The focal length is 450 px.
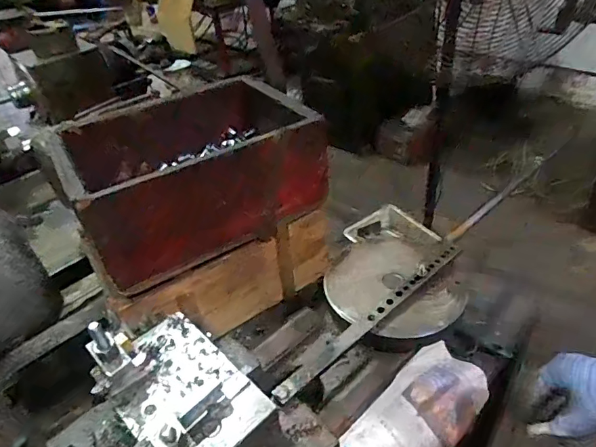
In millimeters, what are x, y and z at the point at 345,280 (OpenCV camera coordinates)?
(65, 80, 624)

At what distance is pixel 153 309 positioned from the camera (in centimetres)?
61.2

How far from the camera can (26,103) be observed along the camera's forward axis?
1.14 meters

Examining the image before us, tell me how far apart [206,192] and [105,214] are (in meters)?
0.12

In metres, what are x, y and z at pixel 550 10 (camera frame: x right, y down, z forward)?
(0.897, -0.755, 1.590)

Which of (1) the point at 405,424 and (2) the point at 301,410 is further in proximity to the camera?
(1) the point at 405,424

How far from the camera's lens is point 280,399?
0.48 meters

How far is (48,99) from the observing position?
1.15 m

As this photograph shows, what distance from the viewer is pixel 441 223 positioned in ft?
6.48

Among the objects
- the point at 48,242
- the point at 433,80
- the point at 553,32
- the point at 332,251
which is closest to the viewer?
the point at 332,251

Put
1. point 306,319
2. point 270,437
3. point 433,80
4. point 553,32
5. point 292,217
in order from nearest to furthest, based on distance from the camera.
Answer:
1. point 270,437
2. point 306,319
3. point 292,217
4. point 553,32
5. point 433,80

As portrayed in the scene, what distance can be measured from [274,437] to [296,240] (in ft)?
1.10

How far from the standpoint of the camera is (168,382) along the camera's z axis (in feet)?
1.52

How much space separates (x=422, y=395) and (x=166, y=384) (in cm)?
34.3

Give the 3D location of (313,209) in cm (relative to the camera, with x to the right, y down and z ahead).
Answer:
(2.6, -2.2, 72.7)

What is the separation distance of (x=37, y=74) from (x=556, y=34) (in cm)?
182.0

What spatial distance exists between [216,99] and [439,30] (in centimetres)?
117.1

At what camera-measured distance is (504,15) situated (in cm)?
155.6

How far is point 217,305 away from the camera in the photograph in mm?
673

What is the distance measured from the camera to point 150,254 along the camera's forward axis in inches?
23.27

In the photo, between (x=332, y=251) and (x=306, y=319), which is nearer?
(x=306, y=319)

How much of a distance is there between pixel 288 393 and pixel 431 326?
0.20 meters
